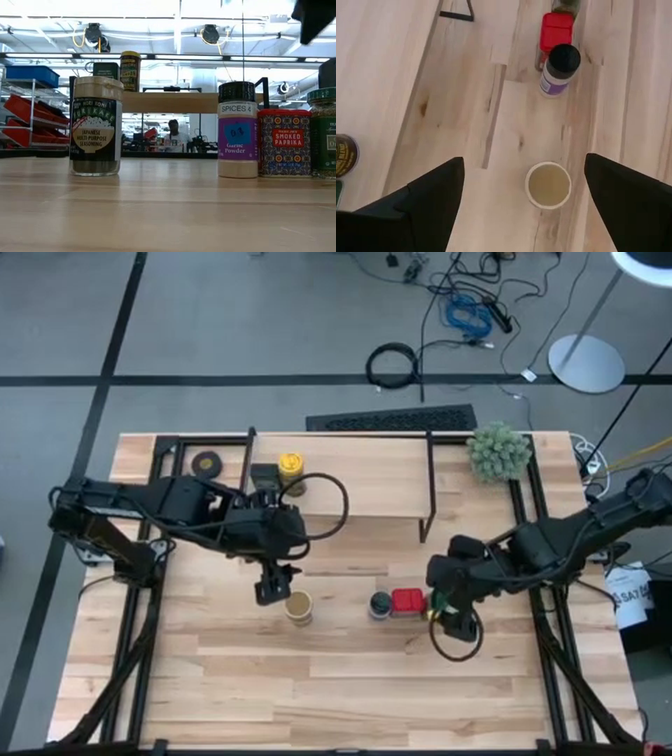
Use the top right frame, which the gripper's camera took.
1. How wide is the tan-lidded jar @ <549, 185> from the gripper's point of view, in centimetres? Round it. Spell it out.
six centimetres
